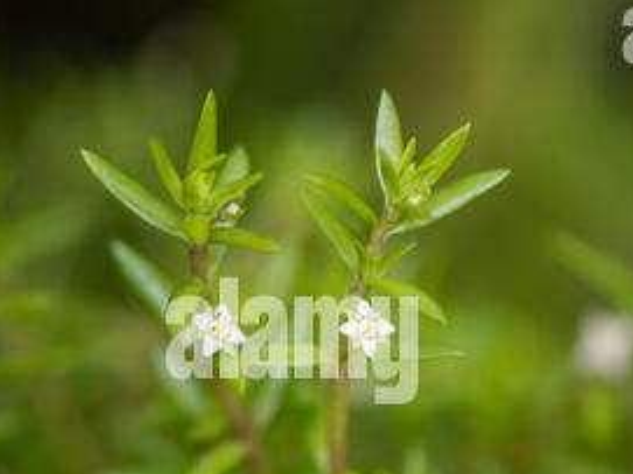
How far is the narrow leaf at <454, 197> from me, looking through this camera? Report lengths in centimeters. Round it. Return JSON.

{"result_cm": 18}

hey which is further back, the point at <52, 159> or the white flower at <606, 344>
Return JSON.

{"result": "point at <52, 159>"}

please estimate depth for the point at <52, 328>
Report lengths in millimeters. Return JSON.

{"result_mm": 269}

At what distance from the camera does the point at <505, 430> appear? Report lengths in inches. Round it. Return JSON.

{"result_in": 10}

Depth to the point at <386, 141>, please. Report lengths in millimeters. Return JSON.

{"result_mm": 179}

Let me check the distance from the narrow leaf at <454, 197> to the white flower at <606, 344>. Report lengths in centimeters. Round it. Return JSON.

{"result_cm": 6}

